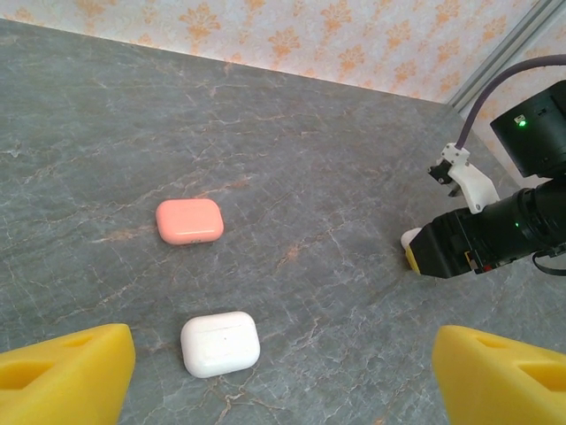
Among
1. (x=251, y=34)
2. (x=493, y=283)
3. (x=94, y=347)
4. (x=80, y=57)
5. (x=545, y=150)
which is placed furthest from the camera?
(x=251, y=34)

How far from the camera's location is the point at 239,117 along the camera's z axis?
467mm

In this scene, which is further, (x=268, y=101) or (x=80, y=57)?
(x=268, y=101)

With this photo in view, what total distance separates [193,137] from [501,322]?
1.434 ft

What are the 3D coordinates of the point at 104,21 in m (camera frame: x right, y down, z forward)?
(-0.236, -0.259, 0.467)

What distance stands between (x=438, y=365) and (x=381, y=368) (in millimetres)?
267

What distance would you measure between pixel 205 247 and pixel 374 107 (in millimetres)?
457

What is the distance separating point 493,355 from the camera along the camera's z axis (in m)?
0.069

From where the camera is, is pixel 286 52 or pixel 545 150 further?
pixel 286 52

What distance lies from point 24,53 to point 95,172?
0.187 metres

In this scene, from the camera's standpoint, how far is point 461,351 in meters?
0.076

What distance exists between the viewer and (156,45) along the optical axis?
0.511m

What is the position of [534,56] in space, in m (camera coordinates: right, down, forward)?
(0.526, -0.322, 0.709)

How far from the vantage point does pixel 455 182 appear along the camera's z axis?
37.2 cm

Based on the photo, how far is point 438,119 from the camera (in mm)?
718

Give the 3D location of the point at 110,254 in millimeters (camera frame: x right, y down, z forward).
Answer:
(-141, 34, 289)

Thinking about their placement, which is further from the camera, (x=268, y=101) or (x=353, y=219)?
(x=268, y=101)

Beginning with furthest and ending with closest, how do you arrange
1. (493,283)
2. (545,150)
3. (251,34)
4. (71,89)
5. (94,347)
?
(251,34) > (493,283) > (71,89) > (545,150) > (94,347)

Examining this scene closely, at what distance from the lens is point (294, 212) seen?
40.0cm

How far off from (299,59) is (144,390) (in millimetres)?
555

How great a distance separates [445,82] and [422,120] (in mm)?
169

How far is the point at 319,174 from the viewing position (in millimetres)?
459

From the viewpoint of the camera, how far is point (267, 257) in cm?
34.9
